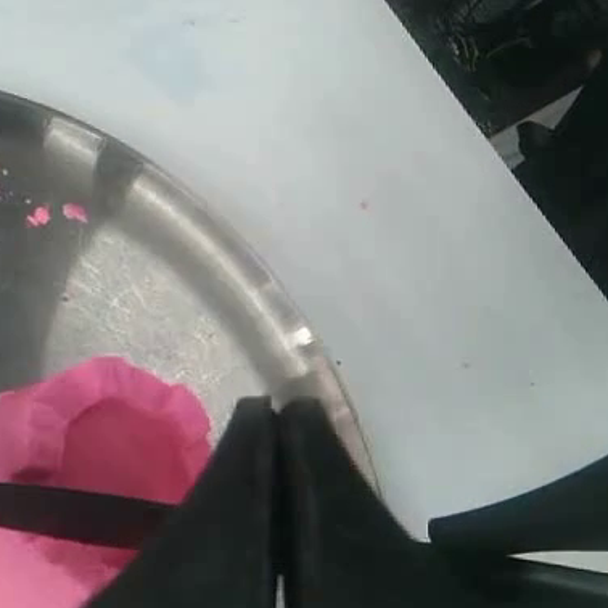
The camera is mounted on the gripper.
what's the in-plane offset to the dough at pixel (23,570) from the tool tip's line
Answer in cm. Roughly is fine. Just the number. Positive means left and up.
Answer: [6, -6]
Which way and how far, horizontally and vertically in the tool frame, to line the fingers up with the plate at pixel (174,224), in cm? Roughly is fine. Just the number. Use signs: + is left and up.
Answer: [4, -2]
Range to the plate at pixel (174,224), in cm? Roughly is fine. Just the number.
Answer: 29
